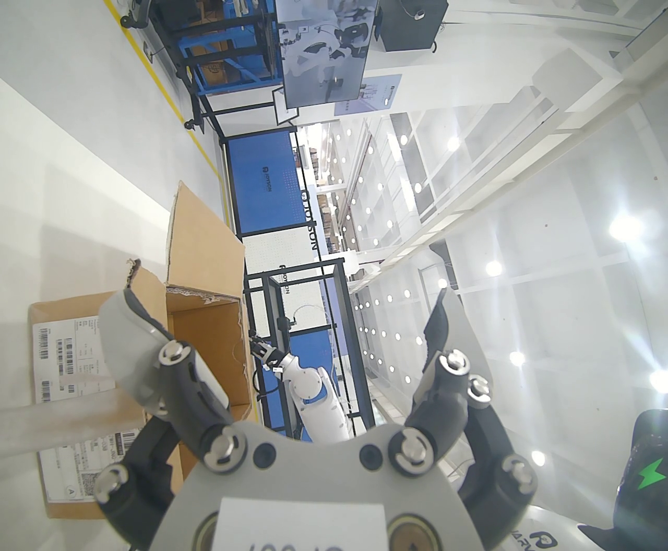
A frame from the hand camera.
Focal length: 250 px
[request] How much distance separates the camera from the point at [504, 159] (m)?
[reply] Roughly 3.978 m.
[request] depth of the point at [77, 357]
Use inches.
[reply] 9.0 in or so.
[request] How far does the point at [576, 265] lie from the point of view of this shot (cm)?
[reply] The camera is 377.0 cm from the point at [576, 265].
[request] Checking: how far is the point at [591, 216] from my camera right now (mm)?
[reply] About 3771 mm.
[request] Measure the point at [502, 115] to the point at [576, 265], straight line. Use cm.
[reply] Roughly 278.6 cm.
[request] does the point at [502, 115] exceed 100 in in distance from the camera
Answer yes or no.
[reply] yes
